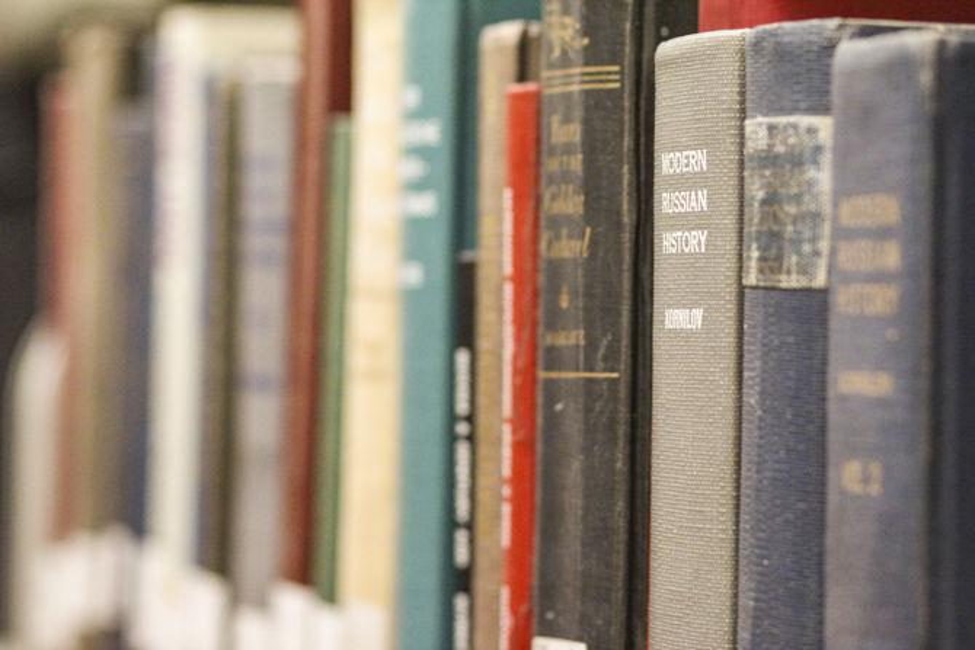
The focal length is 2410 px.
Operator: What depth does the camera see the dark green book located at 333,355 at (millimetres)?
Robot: Somewhere near 848 millimetres.
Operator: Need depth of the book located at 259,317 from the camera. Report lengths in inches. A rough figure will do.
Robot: Approximately 36 inches.
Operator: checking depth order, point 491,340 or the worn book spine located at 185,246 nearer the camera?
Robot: Point 491,340, by the look of it.
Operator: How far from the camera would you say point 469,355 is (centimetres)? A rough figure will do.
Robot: 77 centimetres, roughly.
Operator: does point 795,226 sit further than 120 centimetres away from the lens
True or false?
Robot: false
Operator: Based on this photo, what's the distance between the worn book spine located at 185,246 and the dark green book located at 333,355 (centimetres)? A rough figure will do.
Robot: Looks like 14 centimetres.
